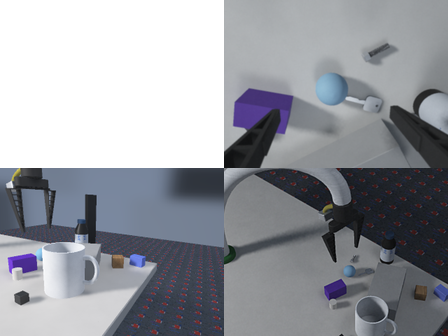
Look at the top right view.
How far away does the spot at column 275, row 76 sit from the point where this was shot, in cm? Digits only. 21.8
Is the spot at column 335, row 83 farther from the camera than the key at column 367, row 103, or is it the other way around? key at column 367, row 103
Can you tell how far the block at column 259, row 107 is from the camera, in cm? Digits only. 18.7
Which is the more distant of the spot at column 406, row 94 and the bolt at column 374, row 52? spot at column 406, row 94
